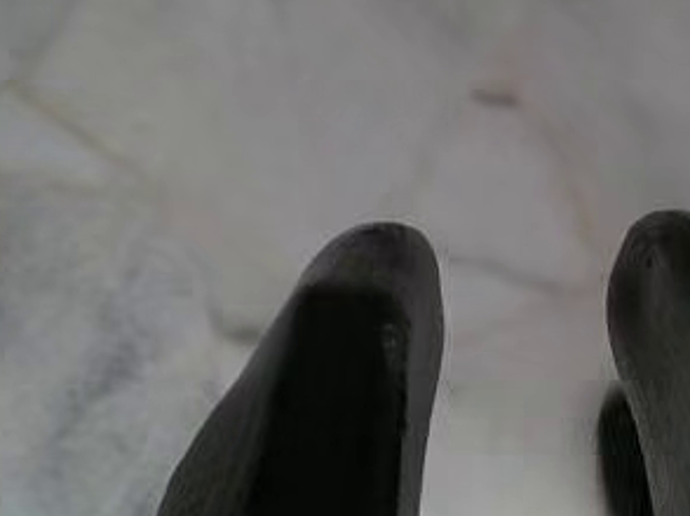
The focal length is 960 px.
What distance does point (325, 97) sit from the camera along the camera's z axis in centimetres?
75.7

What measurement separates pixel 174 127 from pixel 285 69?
0.103 meters

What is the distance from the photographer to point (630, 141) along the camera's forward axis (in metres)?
0.682

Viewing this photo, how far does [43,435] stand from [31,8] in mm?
363

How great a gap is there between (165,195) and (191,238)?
0.142 feet

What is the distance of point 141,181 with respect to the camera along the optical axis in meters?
0.788

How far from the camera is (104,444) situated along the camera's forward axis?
0.771 m

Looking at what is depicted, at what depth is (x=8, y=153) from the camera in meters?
0.828

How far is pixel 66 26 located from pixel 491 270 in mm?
429

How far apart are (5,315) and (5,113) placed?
6.82 inches

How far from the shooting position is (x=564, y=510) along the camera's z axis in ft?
2.218

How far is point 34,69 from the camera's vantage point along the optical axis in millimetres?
835

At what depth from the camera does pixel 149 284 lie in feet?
2.531

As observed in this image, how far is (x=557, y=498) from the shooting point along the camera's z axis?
67.8 centimetres

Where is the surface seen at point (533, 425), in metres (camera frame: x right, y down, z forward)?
(0.138, 0.122, 0.683)

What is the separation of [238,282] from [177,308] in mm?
53

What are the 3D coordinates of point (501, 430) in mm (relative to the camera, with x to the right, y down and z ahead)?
(114, 125, 689)

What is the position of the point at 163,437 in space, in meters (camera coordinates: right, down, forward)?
(-0.138, 0.137, 0.758)
